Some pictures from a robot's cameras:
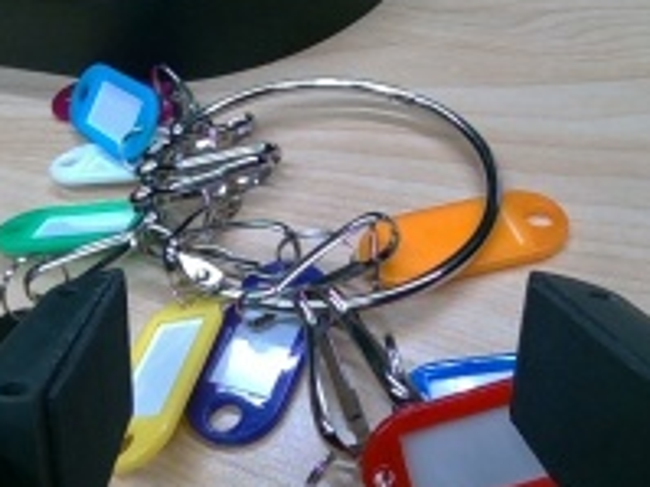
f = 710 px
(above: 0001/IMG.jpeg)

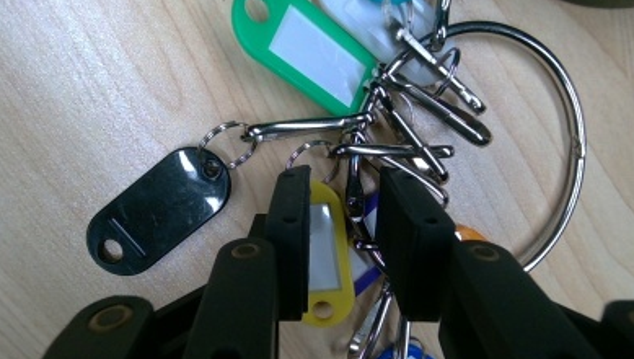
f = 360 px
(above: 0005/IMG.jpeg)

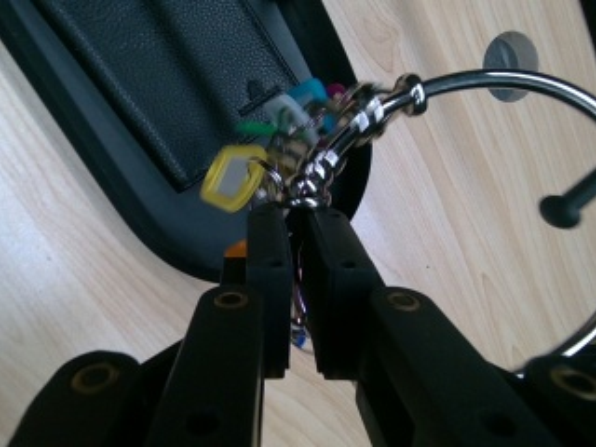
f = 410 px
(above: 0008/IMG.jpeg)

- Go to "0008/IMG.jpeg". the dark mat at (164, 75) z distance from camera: 21.9cm
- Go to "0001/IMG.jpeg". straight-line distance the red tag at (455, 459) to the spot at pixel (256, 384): 4.5cm
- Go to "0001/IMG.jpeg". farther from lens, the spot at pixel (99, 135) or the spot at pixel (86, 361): The spot at pixel (99, 135)
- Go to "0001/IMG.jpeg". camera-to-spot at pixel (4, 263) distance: 18.6cm
